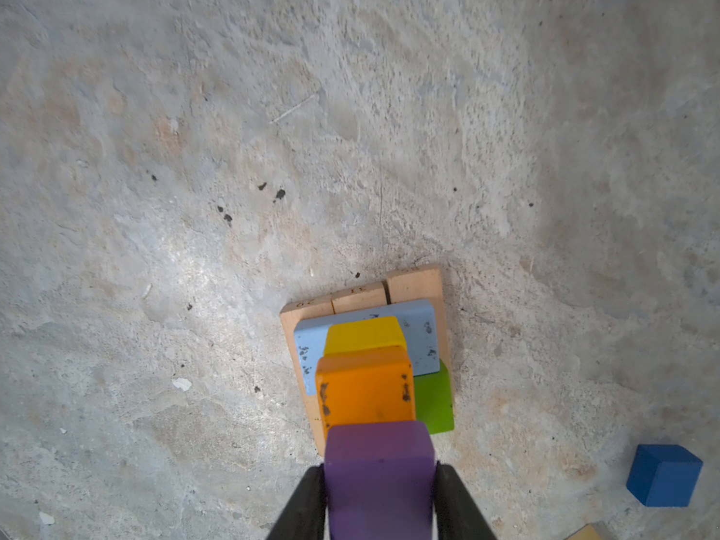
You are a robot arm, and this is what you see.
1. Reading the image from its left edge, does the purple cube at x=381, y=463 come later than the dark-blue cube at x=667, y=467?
No.
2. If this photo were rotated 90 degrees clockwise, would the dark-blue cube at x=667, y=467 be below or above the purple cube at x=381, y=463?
Below.
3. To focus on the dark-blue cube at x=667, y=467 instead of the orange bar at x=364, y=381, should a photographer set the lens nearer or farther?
Farther.
